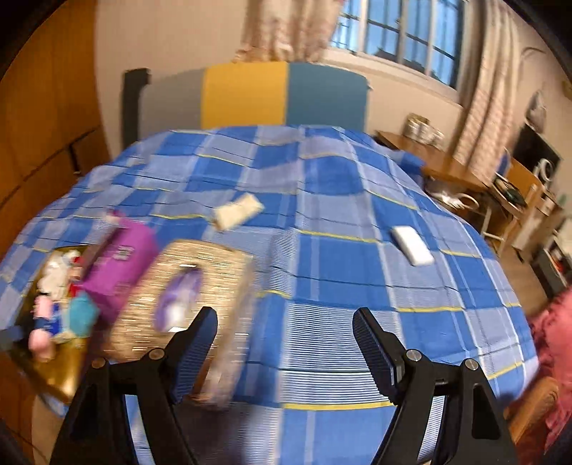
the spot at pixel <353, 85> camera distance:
76.1 cm.
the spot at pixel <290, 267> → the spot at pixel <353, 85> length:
92.9 cm.
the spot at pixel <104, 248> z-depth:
18.2 cm.
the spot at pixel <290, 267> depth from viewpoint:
36.6 cm.
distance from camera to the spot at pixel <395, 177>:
66.5 cm.
